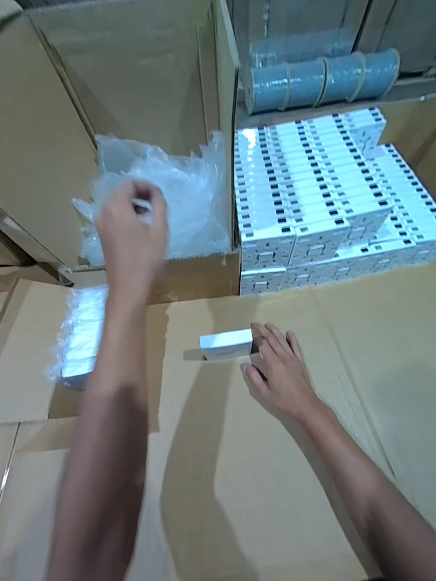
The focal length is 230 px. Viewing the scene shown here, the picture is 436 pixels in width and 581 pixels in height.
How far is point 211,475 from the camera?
13.89 inches

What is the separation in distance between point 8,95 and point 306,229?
1.600 ft

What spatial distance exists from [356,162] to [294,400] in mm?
448

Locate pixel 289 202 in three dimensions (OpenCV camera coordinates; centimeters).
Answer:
(12.4, -15.2, 39.6)

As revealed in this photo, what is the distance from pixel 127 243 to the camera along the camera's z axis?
235mm

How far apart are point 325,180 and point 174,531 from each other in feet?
1.981

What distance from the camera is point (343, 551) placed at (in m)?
0.306

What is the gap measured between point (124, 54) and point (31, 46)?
0.132 m

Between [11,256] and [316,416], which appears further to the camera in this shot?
[11,256]

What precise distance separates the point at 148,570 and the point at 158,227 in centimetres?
43.7

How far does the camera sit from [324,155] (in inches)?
17.95

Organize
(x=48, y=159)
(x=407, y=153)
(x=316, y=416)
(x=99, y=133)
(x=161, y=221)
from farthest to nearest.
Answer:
(x=407, y=153) → (x=99, y=133) → (x=48, y=159) → (x=316, y=416) → (x=161, y=221)

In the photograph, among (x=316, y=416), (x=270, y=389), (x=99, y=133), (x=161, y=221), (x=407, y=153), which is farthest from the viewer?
(x=407, y=153)

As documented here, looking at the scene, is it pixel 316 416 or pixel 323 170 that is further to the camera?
pixel 323 170

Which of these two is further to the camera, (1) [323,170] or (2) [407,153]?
(2) [407,153]

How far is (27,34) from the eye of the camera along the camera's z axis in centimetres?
33.0

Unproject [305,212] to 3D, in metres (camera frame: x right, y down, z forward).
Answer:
(0.146, -0.131, 0.384)

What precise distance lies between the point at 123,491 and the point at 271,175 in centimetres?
49.8

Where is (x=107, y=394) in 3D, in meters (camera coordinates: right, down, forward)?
(-0.106, 0.100, 0.221)

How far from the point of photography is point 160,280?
460 mm

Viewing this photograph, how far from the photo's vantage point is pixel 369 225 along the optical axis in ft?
1.338

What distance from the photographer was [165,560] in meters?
0.305

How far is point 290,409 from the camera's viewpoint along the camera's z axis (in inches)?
13.75
